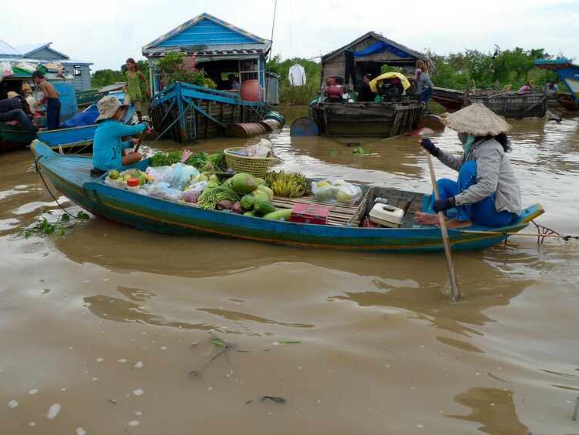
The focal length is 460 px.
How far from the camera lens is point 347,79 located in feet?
60.5

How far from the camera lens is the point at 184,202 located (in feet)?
15.5

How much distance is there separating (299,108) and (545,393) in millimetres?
20658

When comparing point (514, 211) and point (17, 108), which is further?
point (17, 108)

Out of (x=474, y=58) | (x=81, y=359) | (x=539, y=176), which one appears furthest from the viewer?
(x=474, y=58)

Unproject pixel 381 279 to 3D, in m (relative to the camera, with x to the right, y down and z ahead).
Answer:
(0.78, 0.53, 4.00)

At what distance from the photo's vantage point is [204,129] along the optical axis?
12.0 metres

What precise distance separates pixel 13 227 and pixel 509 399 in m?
5.27

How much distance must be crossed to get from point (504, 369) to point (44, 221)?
4771 mm

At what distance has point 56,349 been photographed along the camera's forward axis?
2819mm

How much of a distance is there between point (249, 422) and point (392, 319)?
1.39 m

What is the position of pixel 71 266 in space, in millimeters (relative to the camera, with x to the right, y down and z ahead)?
(-2023, 449, 4134)

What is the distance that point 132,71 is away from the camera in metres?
11.5

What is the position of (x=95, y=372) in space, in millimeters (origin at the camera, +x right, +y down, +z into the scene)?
(-1131, 902, 2615)

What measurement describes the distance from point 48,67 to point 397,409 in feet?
41.9

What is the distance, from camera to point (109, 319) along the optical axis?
320 centimetres

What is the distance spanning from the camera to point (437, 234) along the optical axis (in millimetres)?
4140

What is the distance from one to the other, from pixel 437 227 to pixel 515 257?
946 millimetres

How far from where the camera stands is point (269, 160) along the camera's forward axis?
555 cm

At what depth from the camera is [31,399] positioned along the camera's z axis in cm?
237

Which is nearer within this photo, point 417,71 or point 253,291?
point 253,291

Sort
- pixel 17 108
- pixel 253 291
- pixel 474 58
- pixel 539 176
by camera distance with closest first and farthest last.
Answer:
pixel 253 291 → pixel 539 176 → pixel 17 108 → pixel 474 58

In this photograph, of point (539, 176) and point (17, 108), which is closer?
point (539, 176)
